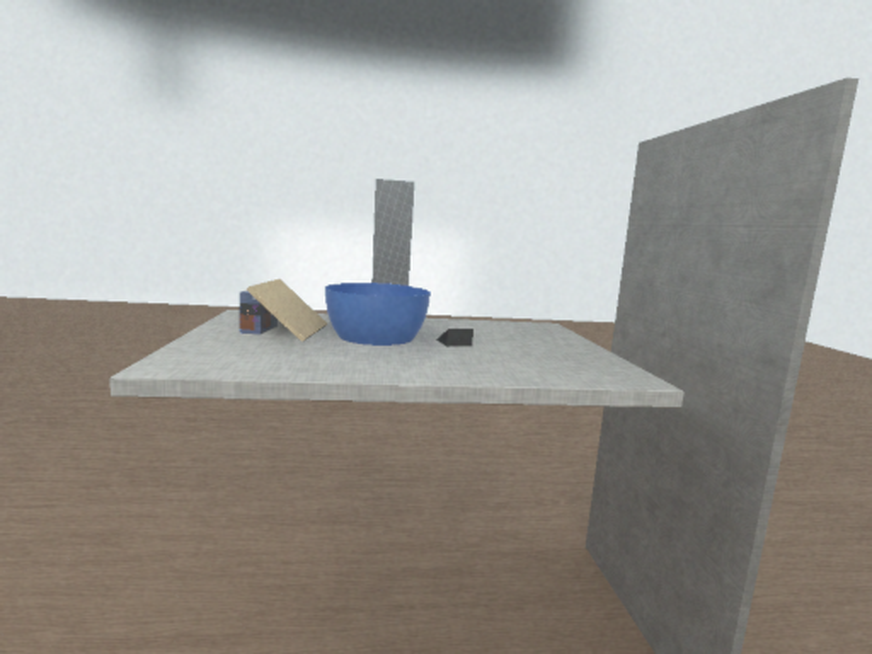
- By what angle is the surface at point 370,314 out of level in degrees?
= 79
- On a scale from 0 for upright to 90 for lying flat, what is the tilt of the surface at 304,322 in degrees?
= 49
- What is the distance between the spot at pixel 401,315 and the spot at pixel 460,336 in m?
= 0.14
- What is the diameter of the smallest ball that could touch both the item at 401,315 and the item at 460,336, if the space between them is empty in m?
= 0.04
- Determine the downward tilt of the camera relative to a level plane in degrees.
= 11
